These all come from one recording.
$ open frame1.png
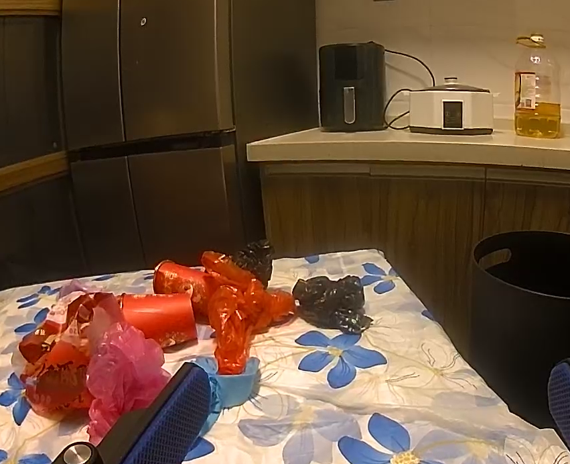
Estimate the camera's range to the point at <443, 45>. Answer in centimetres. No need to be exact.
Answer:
~132 centimetres.
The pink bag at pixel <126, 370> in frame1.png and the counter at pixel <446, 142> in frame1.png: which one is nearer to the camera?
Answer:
The pink bag.
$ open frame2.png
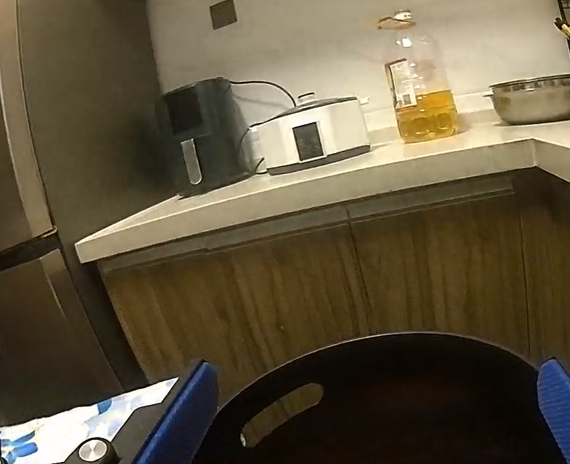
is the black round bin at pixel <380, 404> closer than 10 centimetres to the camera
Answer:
No.
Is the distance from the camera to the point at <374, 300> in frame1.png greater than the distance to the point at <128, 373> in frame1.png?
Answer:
Yes.
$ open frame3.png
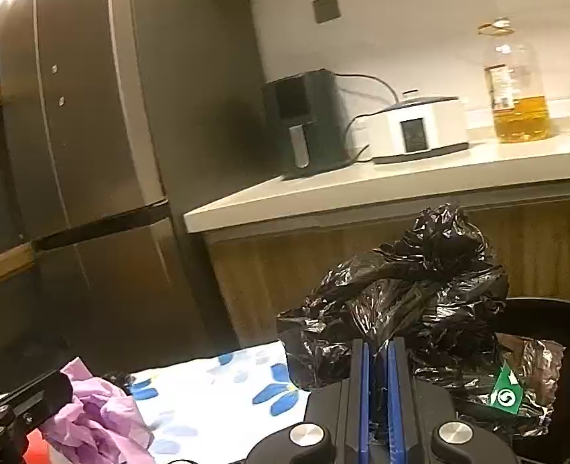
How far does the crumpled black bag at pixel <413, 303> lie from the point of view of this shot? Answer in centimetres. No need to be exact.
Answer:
~14 centimetres.
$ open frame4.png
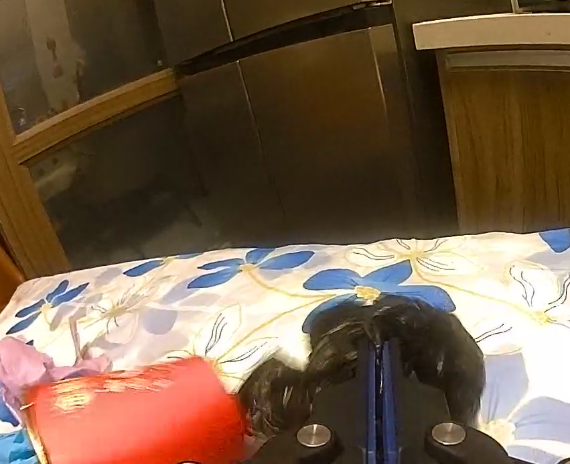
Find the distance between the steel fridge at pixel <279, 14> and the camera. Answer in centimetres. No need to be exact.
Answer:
~70 centimetres.
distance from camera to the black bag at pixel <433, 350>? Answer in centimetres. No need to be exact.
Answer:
~12 centimetres.
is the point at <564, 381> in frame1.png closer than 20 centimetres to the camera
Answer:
Yes.
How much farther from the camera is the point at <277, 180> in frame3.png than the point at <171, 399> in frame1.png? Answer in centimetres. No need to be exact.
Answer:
118 centimetres.
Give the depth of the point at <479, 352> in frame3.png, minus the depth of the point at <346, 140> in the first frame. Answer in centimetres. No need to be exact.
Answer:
-93 centimetres.
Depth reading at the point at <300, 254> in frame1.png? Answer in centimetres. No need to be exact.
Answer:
~119 centimetres.
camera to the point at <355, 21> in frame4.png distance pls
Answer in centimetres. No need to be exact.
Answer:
~60 centimetres.
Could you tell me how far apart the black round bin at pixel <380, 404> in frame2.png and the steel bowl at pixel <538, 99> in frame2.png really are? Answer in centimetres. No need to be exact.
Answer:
~86 centimetres.
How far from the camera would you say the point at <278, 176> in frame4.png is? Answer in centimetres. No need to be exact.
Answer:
~94 centimetres.
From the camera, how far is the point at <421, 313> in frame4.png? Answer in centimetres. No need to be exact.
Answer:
~13 centimetres.
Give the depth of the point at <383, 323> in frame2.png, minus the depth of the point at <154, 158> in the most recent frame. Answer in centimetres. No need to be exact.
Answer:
-45 centimetres.
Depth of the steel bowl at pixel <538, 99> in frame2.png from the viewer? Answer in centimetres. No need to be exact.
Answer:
~82 centimetres.
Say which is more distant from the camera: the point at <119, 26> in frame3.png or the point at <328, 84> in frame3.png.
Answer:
The point at <328, 84> in frame3.png.
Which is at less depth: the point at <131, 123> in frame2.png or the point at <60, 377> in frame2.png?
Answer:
The point at <60, 377> in frame2.png.
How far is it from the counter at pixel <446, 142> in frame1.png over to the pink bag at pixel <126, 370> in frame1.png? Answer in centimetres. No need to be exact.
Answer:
~87 centimetres.
